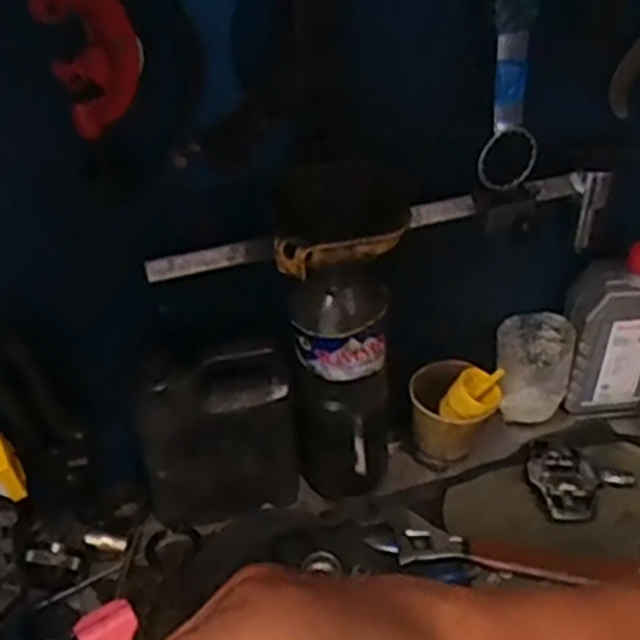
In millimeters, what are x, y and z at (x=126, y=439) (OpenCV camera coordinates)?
(-160, 99, 672)

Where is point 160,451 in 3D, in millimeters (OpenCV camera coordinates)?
(-132, 109, 674)

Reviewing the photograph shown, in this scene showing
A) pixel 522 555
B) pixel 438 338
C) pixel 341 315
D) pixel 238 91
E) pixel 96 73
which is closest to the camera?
pixel 96 73

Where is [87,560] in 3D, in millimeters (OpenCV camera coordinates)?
(-202, 210, 709)

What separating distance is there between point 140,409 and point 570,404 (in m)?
0.425

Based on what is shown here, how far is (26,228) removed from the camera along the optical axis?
1.829 ft

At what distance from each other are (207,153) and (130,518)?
367 millimetres

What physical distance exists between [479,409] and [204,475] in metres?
0.248

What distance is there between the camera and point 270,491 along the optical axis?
2.419ft

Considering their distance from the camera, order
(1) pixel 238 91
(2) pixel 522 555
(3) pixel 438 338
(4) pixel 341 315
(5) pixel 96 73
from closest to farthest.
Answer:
1. (5) pixel 96 73
2. (1) pixel 238 91
3. (4) pixel 341 315
4. (2) pixel 522 555
5. (3) pixel 438 338

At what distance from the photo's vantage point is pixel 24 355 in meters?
0.604

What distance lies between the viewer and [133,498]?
0.734m

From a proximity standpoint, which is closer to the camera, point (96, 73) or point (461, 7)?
point (96, 73)

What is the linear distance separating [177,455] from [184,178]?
0.789 feet

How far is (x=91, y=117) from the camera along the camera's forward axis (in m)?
0.515

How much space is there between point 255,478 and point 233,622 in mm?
521

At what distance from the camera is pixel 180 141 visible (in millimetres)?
551

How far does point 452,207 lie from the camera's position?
662 millimetres

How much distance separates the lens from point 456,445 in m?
0.802

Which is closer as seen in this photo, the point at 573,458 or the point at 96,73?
the point at 96,73

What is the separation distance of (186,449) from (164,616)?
0.133 meters

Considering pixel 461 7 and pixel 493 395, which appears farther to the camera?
pixel 493 395

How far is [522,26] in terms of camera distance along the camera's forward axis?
22.80 inches
